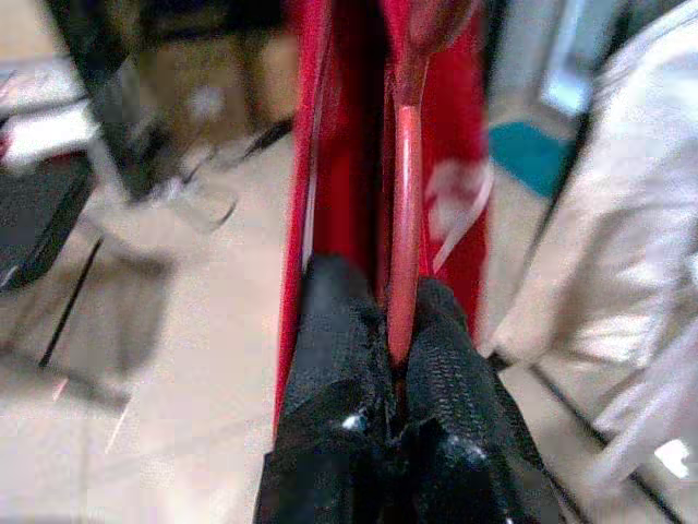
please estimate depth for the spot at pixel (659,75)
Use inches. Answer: 15 in
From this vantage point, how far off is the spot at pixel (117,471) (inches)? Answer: 34 in
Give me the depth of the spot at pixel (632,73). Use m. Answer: 0.39 m
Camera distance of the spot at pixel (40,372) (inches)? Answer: 34 in
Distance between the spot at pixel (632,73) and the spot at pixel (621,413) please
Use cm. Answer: 42 cm
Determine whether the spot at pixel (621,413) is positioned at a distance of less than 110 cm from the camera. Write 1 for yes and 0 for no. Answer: 1
